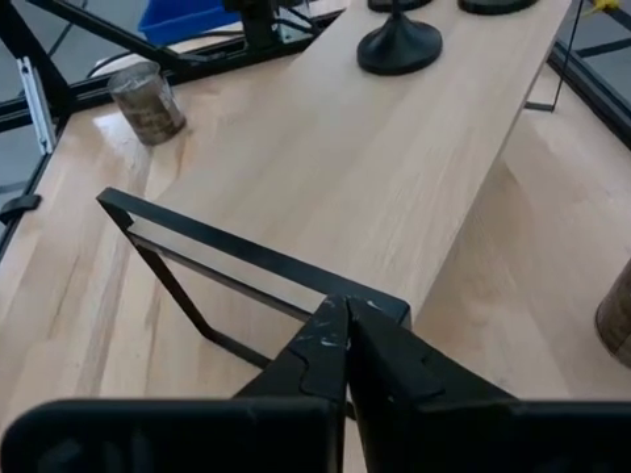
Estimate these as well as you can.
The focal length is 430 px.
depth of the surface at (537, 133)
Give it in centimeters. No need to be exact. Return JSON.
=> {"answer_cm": 50}
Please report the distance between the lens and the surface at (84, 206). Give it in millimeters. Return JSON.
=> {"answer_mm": 571}
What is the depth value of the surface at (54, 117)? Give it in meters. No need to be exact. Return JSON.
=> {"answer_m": 0.76}
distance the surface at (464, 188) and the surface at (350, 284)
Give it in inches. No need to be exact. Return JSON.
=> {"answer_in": 4}
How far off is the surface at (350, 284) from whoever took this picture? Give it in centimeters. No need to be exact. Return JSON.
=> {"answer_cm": 18}
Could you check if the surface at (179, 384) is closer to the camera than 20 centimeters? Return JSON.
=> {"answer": false}
